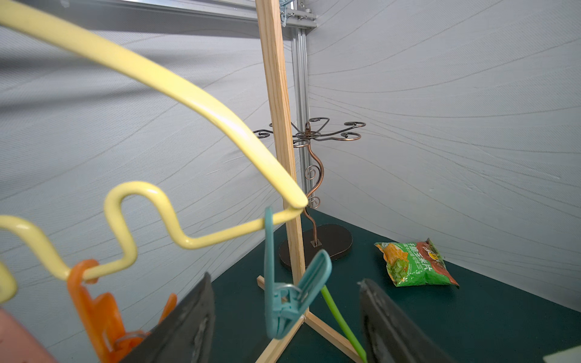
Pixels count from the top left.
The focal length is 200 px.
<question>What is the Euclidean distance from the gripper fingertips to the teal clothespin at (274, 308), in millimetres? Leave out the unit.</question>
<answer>14</answer>
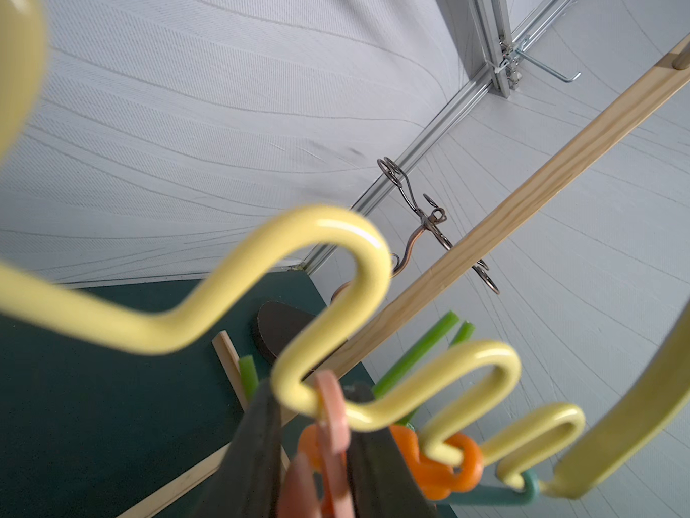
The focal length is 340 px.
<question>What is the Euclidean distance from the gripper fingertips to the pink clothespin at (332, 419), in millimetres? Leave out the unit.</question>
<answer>23</answer>
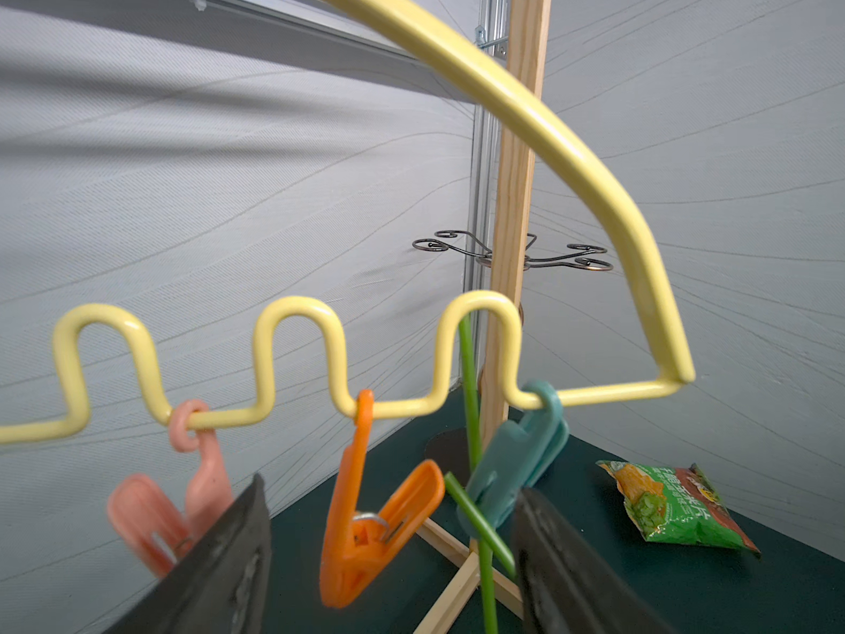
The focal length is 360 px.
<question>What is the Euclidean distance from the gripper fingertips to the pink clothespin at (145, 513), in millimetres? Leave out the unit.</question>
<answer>62</answer>
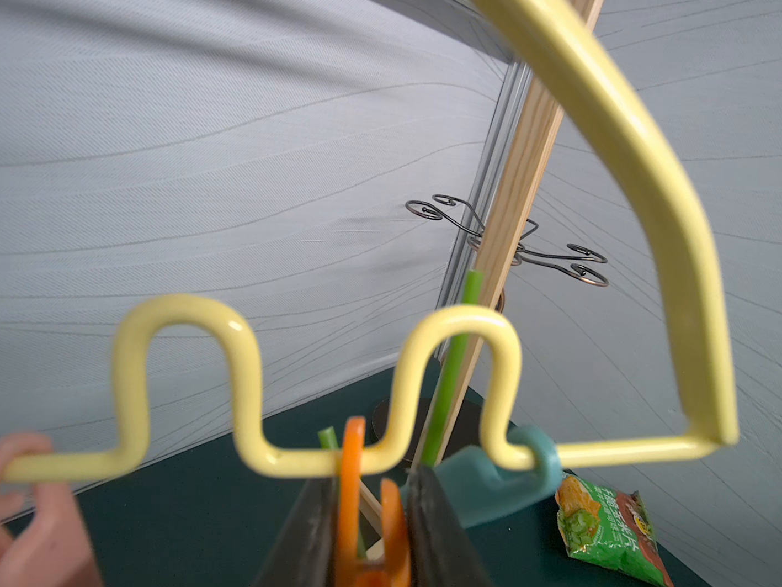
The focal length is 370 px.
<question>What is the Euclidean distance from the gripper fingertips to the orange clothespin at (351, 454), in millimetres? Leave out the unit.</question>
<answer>16</answer>
